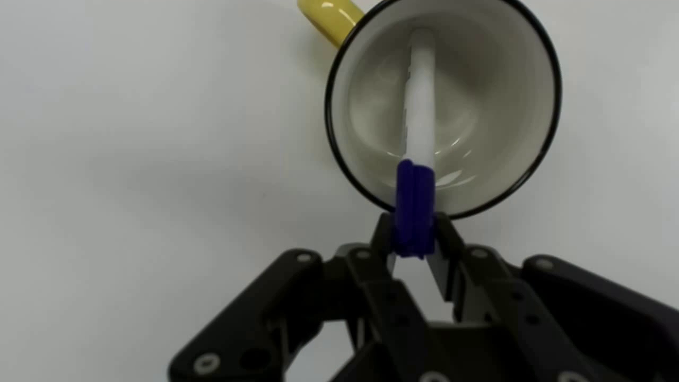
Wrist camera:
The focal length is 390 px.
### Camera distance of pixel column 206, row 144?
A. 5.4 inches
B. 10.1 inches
B.

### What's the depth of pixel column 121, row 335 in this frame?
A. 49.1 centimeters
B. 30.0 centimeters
B.

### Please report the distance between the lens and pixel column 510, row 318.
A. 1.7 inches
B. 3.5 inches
B.

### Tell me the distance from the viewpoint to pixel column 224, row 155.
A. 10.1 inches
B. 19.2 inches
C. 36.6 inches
A.

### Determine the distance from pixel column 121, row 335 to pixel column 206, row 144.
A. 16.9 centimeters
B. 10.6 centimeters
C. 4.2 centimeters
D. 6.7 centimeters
A.

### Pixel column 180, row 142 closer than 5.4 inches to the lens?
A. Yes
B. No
B.

